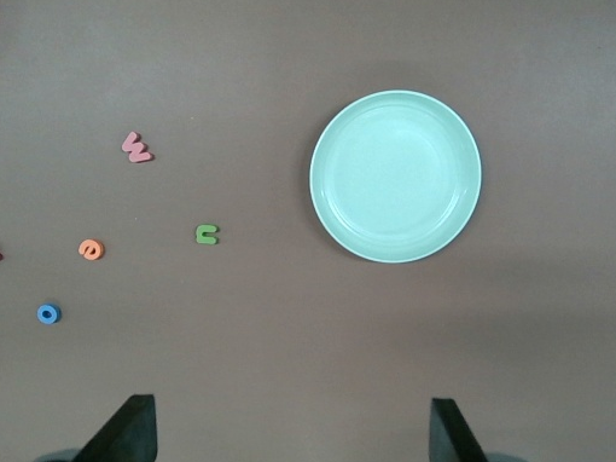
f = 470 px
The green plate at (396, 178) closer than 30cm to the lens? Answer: nope
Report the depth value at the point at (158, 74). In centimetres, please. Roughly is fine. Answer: 55cm
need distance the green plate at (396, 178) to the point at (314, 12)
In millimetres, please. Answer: 210mm
